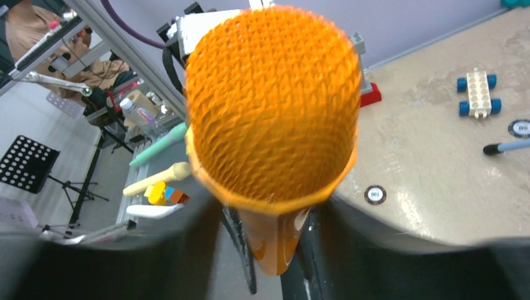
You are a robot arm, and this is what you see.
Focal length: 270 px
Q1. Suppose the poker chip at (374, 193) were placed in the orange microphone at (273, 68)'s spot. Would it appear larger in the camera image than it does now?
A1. yes

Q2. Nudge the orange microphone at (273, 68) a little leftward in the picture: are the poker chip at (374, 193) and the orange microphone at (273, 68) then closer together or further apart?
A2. further apart

